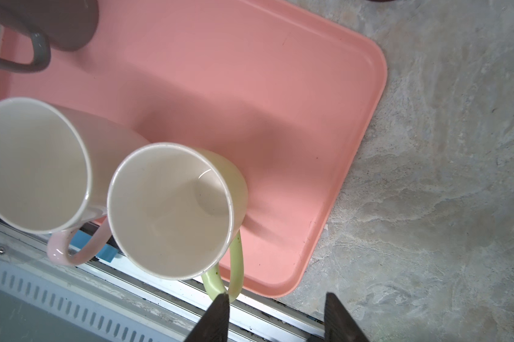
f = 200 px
Prompt: Teleop check — nudging the hand 31 centimeters forward, would it still be short of the salmon-pink flat tray at pixel (275, 88)? Answer yes or no.
Response: no

Prompt: Should the TCP slide left or right to align with the pink ceramic mug at pixel (35, 163)?
Response: left

Prompt: Measure the sideways offset of the salmon-pink flat tray at pixel (275, 88) from the jaws. Measure in cm.
Response: 0.6 centimeters right

Prompt: How far does the TCP still need to travel forward to reach the level of the pink ceramic mug at pixel (35, 163)? Measure in cm.
Response: 9.3 centimeters

